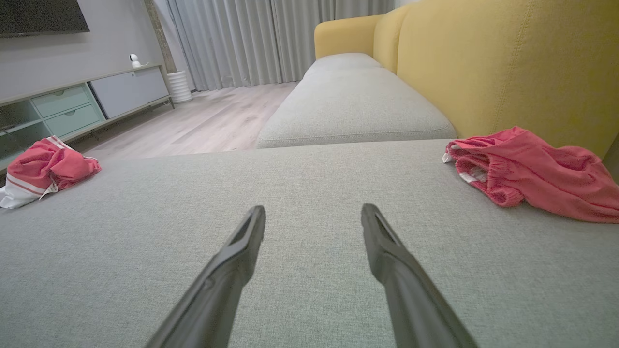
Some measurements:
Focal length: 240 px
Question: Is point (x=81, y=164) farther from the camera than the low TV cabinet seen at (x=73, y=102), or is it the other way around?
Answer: the low TV cabinet seen at (x=73, y=102)

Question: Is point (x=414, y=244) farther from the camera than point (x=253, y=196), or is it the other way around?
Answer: point (x=253, y=196)

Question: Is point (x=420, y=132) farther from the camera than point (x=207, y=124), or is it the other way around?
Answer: point (x=207, y=124)

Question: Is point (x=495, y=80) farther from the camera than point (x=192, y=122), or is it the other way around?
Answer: point (x=192, y=122)

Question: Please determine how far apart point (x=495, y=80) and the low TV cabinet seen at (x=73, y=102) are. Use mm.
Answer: about 2588 mm

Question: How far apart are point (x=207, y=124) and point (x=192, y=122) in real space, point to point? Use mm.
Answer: about 224 mm

